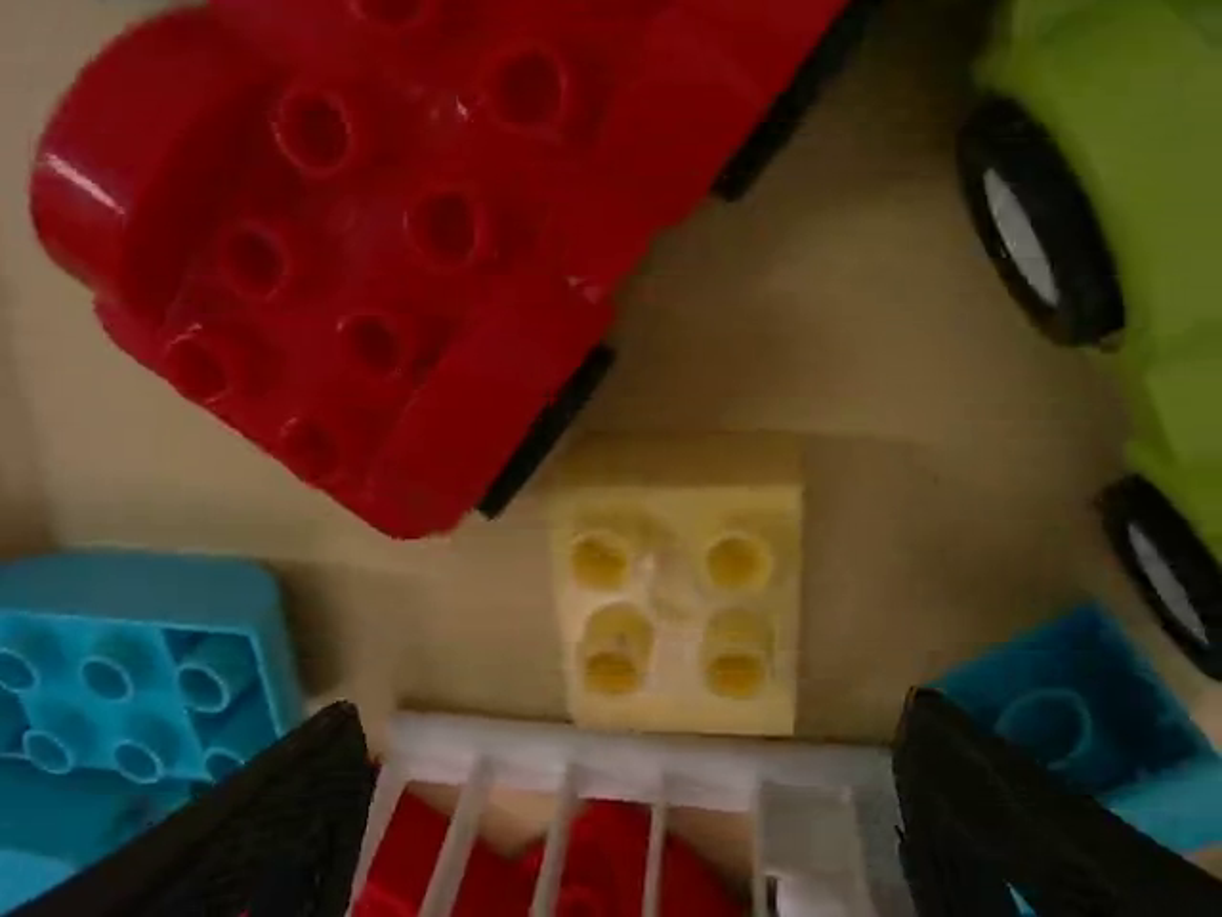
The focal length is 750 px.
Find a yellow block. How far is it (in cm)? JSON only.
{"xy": [678, 583], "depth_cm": 9.3}
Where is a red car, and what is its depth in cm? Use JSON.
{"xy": [442, 249], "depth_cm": 7.8}
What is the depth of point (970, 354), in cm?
10.0
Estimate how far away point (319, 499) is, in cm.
12.2
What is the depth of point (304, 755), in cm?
7.8
